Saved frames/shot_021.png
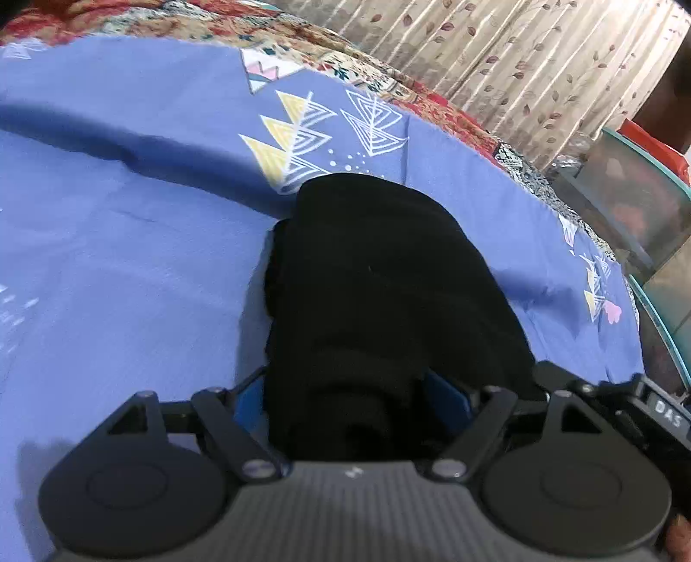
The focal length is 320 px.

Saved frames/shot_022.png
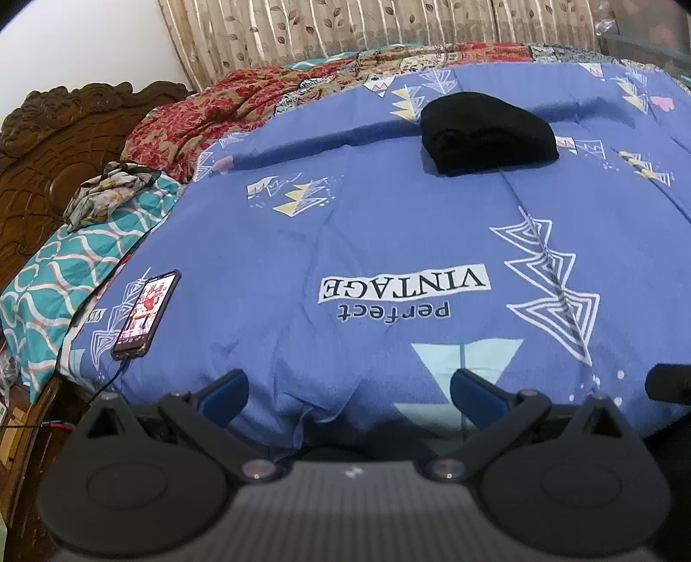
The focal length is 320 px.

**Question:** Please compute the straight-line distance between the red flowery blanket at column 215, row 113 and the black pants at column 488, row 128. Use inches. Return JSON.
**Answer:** {"estimate_in": 32.9}

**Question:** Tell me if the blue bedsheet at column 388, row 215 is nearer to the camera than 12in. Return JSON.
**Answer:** {"estimate": false}

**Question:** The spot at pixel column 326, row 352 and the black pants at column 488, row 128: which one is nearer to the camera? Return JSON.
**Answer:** {"estimate": "spot at pixel column 326, row 352"}

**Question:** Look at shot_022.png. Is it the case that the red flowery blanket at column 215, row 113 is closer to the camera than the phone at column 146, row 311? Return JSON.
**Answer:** {"estimate": false}

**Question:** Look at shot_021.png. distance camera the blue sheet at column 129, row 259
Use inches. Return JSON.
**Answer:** {"estimate_in": 6.7}

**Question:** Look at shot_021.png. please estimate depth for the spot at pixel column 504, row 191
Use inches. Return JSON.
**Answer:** {"estimate_in": 16.3}

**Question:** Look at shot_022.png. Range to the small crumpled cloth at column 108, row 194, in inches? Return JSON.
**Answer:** {"estimate_in": 21.5}

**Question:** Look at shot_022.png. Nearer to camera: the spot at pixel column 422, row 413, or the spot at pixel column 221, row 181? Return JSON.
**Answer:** {"estimate": "spot at pixel column 422, row 413"}

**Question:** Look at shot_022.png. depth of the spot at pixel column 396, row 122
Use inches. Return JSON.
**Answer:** {"estimate_in": 23.0}

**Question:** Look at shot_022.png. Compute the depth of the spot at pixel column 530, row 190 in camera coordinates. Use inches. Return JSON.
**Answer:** {"estimate_in": 13.8}

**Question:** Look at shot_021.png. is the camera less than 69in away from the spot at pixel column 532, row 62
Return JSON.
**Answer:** {"estimate": true}

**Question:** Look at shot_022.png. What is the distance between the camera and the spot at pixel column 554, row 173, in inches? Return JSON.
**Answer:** {"estimate_in": 14.4}

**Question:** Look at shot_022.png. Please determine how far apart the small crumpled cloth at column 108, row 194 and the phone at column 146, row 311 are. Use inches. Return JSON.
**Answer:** {"estimate_in": 15.6}

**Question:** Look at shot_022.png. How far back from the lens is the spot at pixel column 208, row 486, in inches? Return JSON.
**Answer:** {"estimate_in": 2.0}

